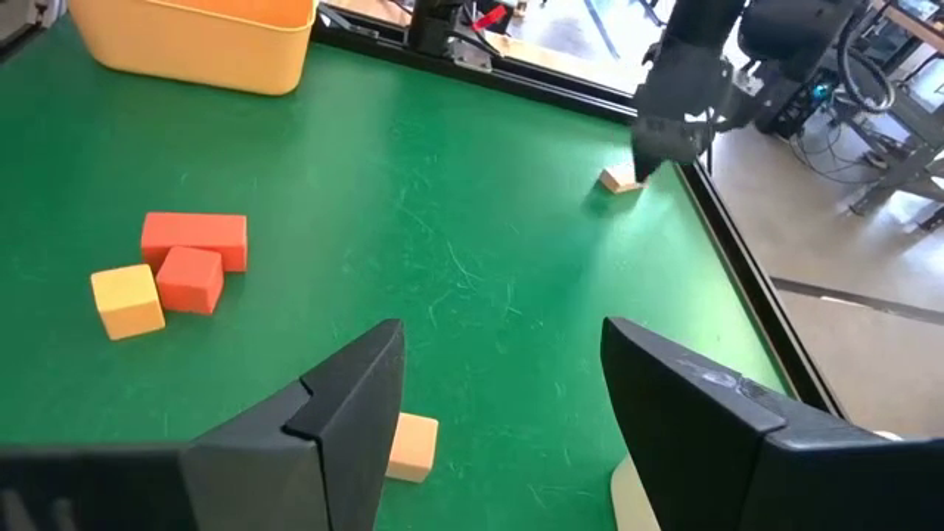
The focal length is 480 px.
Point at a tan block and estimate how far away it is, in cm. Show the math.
Position in the image: (418, 428)
Opposite edges: (407, 479), (420, 417)
Size in pixels = sqrt((420 - 407)**2 + (479 - 417)**2) = 63 px
True size ~ 3.5 cm
Distance from the camera = focal length * true size / size in pixels = 480 * 3.5 / 63 = 26.7 cm
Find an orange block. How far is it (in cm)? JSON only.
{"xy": [214, 233], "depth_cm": 31.8}
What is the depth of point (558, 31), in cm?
331.1
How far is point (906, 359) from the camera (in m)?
2.039
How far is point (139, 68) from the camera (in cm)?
43.1
